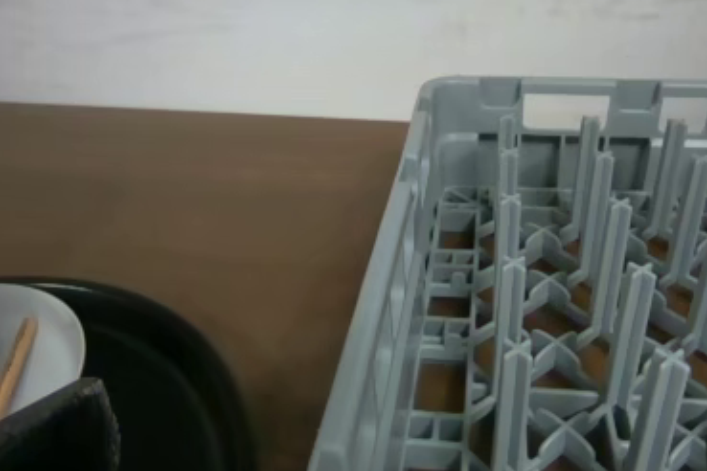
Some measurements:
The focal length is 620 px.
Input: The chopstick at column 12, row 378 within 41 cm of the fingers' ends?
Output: Yes
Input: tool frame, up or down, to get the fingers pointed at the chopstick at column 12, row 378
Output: Go down.
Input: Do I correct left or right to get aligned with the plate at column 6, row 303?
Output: Left, I think.
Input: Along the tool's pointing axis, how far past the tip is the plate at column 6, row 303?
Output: 22.8 cm.
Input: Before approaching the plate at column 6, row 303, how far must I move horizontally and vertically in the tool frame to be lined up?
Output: It's 23.8 cm to the left and 14.3 cm down.
